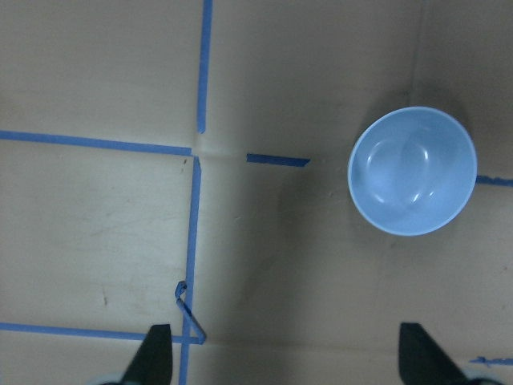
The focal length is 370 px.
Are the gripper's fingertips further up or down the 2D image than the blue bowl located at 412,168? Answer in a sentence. In the 2D image, the gripper's fingertips appear further down.
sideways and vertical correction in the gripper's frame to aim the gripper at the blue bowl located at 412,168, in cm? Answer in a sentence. The sideways and vertical offset from the gripper's axis to the blue bowl located at 412,168 is 16.8 cm right and 5.7 cm up.
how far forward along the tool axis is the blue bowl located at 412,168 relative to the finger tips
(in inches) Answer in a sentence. Moving straight along its axis, the tool tip reaches the level of the blue bowl located at 412,168 after 11.1 in.
